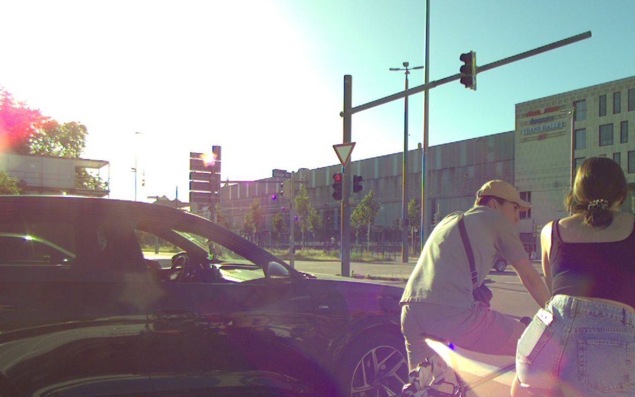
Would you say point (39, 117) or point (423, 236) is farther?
point (39, 117)

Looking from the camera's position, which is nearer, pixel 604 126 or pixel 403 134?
pixel 403 134

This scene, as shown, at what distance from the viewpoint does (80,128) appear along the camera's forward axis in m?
67.4

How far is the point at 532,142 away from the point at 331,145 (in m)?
62.7

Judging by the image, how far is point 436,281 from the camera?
2.45 m

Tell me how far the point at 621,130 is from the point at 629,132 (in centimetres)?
115

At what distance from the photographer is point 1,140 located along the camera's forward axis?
50.6 meters

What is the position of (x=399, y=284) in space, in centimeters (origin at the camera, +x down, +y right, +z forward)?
(41, 41, 260)

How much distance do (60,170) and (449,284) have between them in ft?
160

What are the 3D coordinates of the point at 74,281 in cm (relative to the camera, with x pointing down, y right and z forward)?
(45, -137, 296)

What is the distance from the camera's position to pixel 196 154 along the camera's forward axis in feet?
108

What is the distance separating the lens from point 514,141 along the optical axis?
74.4 metres

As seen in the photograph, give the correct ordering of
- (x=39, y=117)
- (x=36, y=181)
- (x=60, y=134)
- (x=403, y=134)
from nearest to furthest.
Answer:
(x=403, y=134)
(x=36, y=181)
(x=60, y=134)
(x=39, y=117)

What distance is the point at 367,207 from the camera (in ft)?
145

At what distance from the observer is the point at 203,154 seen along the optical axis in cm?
3327

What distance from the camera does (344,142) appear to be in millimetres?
16363

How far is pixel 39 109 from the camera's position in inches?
2580

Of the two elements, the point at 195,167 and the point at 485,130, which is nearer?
the point at 195,167

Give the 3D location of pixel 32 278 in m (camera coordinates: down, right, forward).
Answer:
(0.41, -1.51, 2.78)

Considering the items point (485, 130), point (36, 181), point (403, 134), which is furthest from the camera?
point (485, 130)

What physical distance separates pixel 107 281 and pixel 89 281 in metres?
0.13

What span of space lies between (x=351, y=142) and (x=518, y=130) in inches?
2517

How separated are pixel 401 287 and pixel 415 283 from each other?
3.7 inches
